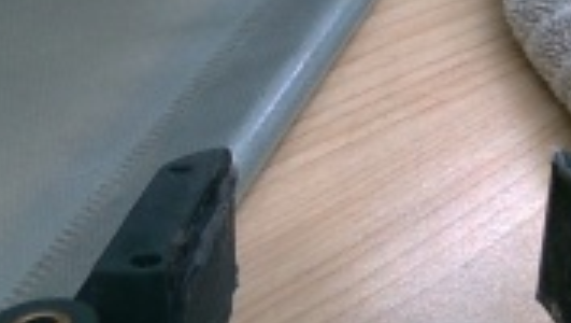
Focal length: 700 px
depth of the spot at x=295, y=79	18 centimeters
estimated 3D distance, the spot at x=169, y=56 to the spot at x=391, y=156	7 centimeters
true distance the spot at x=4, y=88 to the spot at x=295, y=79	7 centimeters
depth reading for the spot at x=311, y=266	14 centimeters
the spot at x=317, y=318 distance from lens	13 centimeters
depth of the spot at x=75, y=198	16 centimeters
